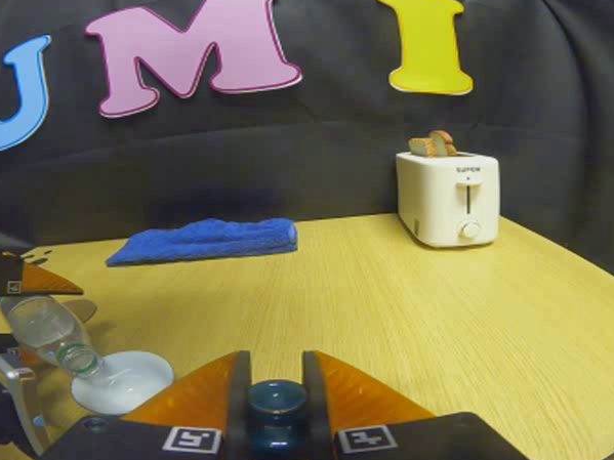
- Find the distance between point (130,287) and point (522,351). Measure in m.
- 0.527 meters
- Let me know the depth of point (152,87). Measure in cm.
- 51.6 centimeters
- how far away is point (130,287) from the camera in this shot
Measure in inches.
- 18.0 inches
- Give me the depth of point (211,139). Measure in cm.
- 58.3 centimeters
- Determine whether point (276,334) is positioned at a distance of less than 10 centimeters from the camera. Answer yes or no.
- no
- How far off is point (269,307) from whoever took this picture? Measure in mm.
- 382 millimeters
